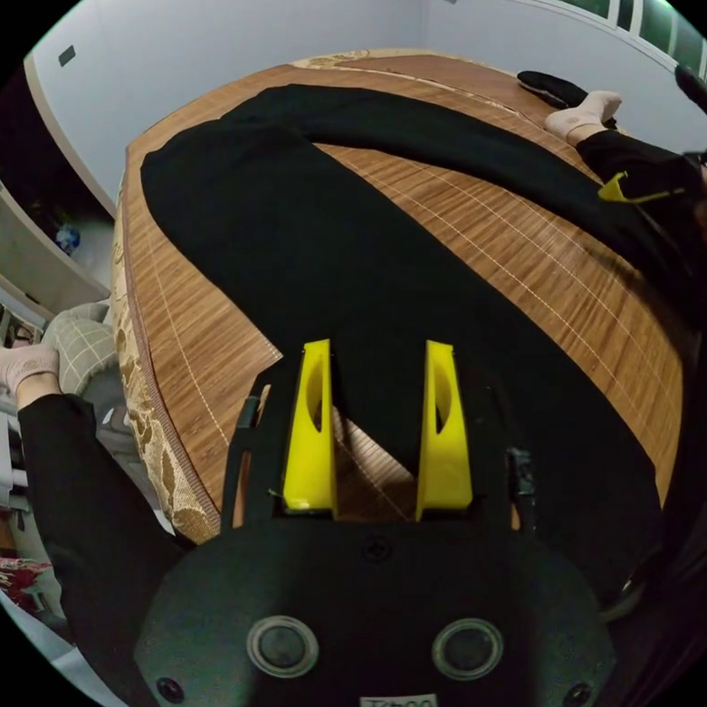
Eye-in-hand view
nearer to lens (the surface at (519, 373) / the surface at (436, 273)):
the surface at (519, 373)
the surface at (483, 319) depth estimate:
205 mm
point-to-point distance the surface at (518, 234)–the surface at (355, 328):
219 mm
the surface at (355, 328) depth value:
212 mm
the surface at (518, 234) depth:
233 mm
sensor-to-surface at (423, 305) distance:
214 mm
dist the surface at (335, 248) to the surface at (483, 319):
154 mm
